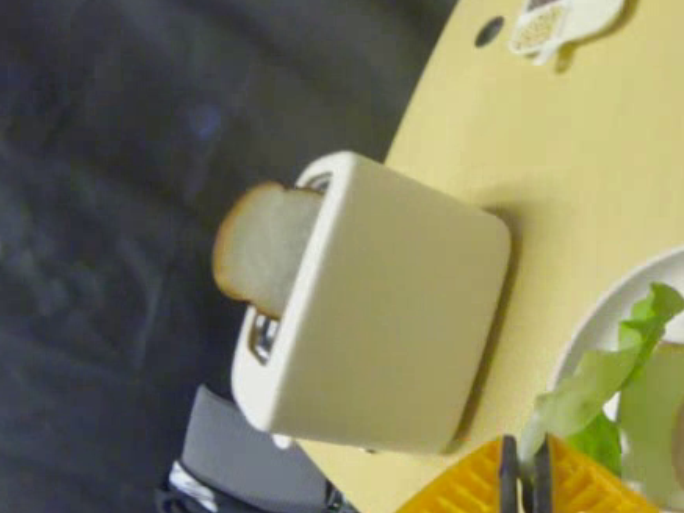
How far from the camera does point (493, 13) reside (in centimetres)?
61.7

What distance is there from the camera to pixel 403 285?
0.356 metres

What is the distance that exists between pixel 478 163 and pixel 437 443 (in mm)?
310

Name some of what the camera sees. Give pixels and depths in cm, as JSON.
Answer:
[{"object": "cream toaster", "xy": [379, 308], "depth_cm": 34.9}, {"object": "bread slice", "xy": [262, 246], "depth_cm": 34.9}]

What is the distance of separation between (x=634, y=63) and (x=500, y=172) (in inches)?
6.73

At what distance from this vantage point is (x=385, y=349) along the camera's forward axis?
351mm

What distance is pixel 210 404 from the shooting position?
0.805 metres

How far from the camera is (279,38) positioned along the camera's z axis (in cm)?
82.3

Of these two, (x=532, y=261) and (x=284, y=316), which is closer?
(x=284, y=316)

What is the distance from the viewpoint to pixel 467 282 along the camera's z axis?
1.233 feet

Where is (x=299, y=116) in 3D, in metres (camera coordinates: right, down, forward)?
(-0.085, -0.271, 0.866)

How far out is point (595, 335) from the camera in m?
0.274

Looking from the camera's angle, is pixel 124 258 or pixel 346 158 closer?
pixel 346 158

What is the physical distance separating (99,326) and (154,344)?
0.109 metres

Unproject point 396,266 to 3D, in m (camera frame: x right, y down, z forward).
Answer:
(0.038, 0.008, 0.354)

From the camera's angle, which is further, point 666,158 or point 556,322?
point 556,322

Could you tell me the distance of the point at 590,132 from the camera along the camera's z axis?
0.365 m

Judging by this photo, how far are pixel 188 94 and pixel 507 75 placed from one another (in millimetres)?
550
